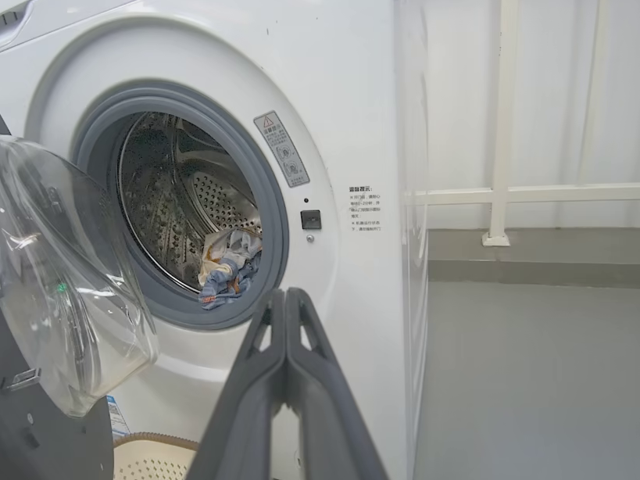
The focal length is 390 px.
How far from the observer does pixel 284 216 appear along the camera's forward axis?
0.412 m

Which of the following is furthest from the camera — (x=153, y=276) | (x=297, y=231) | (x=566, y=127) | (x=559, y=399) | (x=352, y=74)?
(x=566, y=127)

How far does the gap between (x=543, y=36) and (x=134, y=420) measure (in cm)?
121.6

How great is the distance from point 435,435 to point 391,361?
0.331 m

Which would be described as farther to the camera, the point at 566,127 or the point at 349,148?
the point at 566,127

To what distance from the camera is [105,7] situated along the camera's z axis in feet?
1.167

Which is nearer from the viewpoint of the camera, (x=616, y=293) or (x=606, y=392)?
(x=606, y=392)

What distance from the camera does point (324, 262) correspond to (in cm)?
41.5

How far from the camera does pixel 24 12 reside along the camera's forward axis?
0.385 meters

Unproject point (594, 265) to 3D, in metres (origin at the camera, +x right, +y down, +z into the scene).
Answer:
(0.698, 0.065, 1.049)

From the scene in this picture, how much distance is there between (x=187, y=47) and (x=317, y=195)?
0.195 meters

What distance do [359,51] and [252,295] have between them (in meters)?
0.293

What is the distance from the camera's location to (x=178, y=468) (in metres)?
0.514

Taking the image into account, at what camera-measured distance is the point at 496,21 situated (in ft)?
3.120

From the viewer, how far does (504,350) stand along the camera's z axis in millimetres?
854

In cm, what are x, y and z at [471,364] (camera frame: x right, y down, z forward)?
(30.8, 25.6, 82.2)

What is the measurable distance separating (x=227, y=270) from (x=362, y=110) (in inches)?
12.36

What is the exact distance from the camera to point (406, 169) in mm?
366

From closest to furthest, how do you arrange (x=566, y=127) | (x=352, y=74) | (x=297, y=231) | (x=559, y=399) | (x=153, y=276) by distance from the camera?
1. (x=352, y=74)
2. (x=297, y=231)
3. (x=153, y=276)
4. (x=559, y=399)
5. (x=566, y=127)

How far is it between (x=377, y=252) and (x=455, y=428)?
458 millimetres

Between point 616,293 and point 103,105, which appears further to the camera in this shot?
point 616,293

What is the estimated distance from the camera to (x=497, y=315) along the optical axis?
0.982 meters

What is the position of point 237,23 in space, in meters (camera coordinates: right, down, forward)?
(-0.074, -0.195, 0.332)
